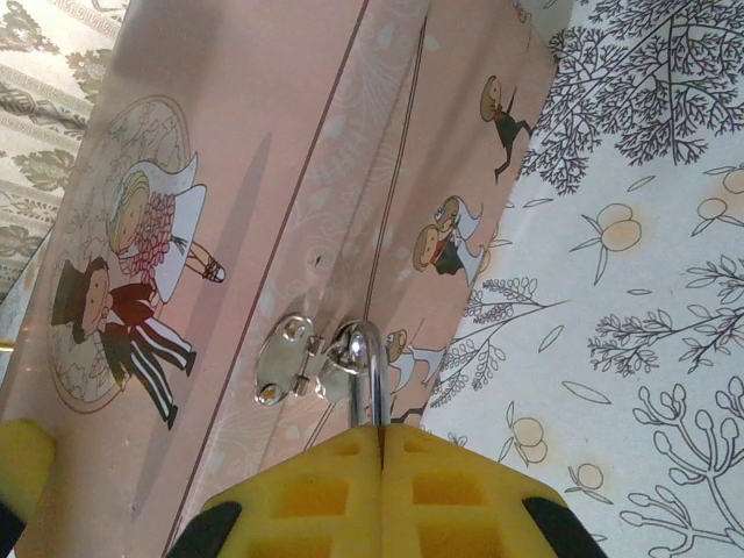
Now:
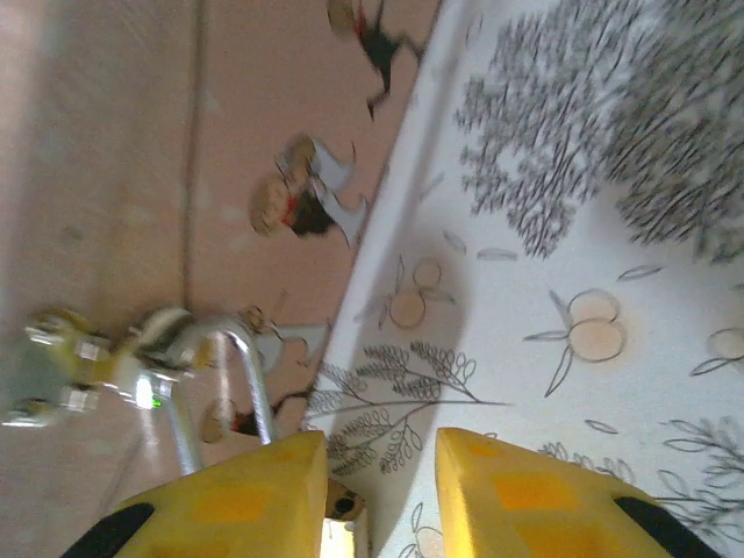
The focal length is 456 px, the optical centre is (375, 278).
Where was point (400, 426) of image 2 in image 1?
[484, 347]
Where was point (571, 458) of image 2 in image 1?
[623, 322]
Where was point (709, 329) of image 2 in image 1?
[696, 203]
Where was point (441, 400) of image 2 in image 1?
[514, 316]
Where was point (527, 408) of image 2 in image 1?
[582, 298]
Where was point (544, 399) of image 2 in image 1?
[594, 287]
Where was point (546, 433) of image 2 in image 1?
[601, 310]
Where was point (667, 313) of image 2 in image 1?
[665, 202]
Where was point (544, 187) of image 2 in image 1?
[562, 151]
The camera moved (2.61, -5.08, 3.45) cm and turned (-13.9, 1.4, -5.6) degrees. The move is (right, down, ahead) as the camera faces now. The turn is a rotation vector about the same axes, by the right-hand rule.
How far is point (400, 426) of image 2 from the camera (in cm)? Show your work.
Same point in image 1: (484, 347)
Lens distortion: small
Without the rotation = (484, 347) rotated by (13.9, -1.4, 5.6) degrees = (470, 245)
Shift in y = 245 - 426 = -181 px
Pixels from centre = 245 - 278 = -33 px
Depth = (focal length * move down - pixels from centre * move ahead) / shift = (456 * (-5.08) - (-33) * 3.45) / (-181) = (-2316.48 - (-113.85)) / (-181) = -2202.63 / (-181) = 12.2 cm
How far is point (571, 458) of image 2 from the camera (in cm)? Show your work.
Same point in image 1: (623, 322)
Lens distortion: small
Without the rotation = (623, 322) rotated by (13.9, -1.4, 5.6) degrees = (609, 234)
Shift in y = 234 - 458 = -224 px
Pixels from centre = 234 - 278 = -44 px
Depth = (focal length * move down - pixels from centre * move ahead) / shift = (456 * (-5.08) - (-44) * 3.45) / (-224) = (-2316.48 - (-151.8)) / (-224) = -2164.68 / (-224) = 9.7 cm
